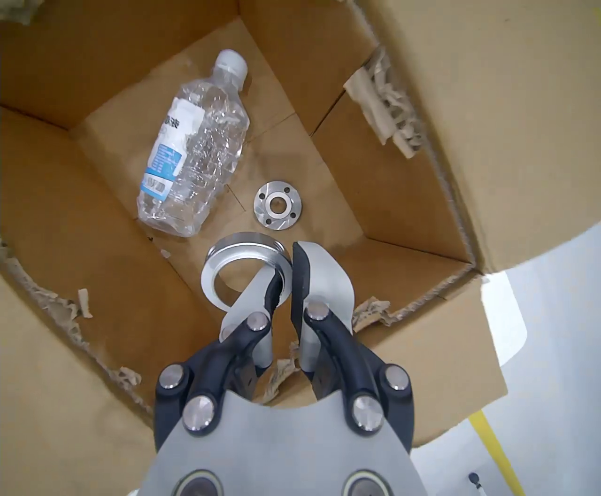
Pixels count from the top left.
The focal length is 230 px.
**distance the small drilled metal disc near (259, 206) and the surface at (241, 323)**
The 3D distance between the small drilled metal disc near (259, 206) and the surface at (241, 323) comes to 200 mm.

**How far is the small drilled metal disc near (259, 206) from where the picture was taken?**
The small drilled metal disc near (259, 206) sits 270 mm from the camera.

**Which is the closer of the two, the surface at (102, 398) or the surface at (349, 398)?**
In the comparison between the surface at (102, 398) and the surface at (349, 398), the closer to the camera is the surface at (349, 398).

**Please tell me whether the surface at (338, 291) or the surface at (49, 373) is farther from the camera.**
From the camera's viewpoint, the farther of the surface at (338, 291) and the surface at (49, 373) is the surface at (49, 373).

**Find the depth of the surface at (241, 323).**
The range from the camera to the surface at (241, 323) is 86 mm.

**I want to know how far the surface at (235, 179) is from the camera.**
The camera sees the surface at (235, 179) at a depth of 265 mm.

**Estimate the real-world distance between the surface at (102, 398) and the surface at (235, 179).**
In the real scene, the surface at (102, 398) and the surface at (235, 179) are separated by 221 mm, point to point.

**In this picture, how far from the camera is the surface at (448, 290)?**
In this image, the depth of the surface at (448, 290) is roughly 157 mm.

